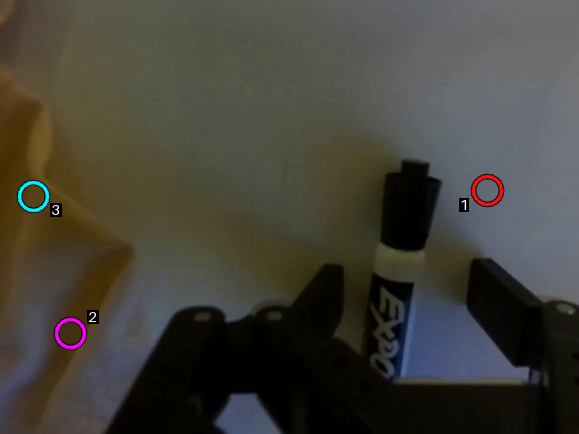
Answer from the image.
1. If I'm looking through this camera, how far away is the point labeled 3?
14.1 cm
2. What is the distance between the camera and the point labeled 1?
15.1 cm
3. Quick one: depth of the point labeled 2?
15.6 cm
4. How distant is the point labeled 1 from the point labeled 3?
14.8 cm
